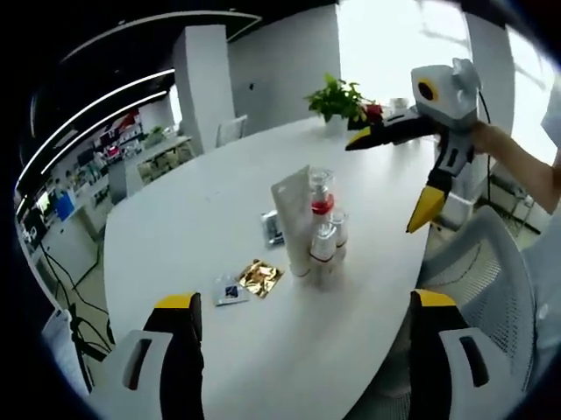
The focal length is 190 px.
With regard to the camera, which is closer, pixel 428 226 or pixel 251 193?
pixel 428 226

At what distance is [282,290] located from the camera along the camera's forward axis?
28.3 centimetres

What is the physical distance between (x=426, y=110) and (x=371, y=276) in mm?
264

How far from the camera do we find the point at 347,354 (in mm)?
189

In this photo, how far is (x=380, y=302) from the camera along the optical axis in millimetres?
245

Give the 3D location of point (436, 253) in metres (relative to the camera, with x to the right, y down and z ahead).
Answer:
(0.248, 0.069, 0.260)

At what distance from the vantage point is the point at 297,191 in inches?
7.70

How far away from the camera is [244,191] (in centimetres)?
55.4

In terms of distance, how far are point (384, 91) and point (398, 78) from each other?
0.28 metres

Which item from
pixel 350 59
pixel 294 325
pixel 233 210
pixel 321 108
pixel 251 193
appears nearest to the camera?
pixel 294 325

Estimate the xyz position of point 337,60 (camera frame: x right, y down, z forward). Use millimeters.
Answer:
(502, -2012, 1760)

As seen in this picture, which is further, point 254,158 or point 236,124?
point 236,124

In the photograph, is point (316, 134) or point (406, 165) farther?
point (316, 134)

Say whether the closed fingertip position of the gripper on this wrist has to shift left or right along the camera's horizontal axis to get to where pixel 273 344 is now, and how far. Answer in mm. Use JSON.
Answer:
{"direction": "left", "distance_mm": 33}

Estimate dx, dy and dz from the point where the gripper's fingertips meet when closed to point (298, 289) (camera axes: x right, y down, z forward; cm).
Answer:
(0.2, 7.0, 15.9)

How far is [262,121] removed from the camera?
2889mm

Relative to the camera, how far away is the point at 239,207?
48.2 cm

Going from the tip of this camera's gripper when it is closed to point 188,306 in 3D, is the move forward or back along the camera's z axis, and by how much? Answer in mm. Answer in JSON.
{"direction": "back", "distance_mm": 46}

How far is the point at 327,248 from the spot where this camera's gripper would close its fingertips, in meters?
0.10

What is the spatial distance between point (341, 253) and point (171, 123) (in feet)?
20.07

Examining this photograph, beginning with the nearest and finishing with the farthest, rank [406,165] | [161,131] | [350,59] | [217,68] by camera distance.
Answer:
[406,165] → [350,59] → [217,68] → [161,131]

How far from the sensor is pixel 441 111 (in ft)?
0.42

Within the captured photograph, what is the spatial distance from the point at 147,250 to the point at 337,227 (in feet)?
1.57

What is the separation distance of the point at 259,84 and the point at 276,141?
2.32 meters

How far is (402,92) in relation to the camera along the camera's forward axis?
5.330 feet

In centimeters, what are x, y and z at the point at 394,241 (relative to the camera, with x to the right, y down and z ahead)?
(19.5, 5.5, 33.8)

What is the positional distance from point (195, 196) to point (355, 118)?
0.97 meters
